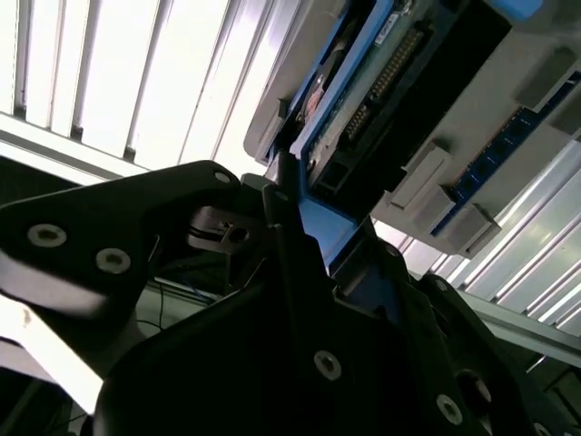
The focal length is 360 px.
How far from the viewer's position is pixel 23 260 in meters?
0.062

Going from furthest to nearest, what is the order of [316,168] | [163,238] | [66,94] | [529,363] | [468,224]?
[529,363] → [468,224] → [66,94] → [316,168] → [163,238]

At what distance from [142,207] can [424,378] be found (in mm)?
72

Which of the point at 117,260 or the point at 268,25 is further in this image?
the point at 268,25

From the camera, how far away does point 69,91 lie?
0.249 m

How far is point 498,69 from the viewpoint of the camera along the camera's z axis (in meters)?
0.230

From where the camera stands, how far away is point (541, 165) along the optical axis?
0.265 m

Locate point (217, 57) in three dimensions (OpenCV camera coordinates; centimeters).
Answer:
(-4.7, -10.4, 23.6)

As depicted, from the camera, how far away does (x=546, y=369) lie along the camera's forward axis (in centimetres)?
143.0

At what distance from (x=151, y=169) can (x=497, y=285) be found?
32.7cm

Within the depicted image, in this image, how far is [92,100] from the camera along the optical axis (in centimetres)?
25.3

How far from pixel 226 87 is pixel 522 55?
0.193 m

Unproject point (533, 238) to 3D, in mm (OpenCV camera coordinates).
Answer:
(211, 20, 308)

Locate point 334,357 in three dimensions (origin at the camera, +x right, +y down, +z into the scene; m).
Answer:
(0.008, 0.027, 0.067)

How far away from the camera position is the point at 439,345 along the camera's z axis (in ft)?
0.274

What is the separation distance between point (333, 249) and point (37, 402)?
6.404ft

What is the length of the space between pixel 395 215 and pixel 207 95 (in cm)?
16.9

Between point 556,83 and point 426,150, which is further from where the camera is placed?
point 426,150

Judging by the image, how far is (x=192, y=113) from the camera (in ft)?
0.842

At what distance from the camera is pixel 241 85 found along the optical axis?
246mm

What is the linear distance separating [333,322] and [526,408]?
0.053m

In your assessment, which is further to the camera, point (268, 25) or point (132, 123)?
point (132, 123)

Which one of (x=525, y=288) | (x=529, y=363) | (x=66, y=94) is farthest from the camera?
(x=529, y=363)
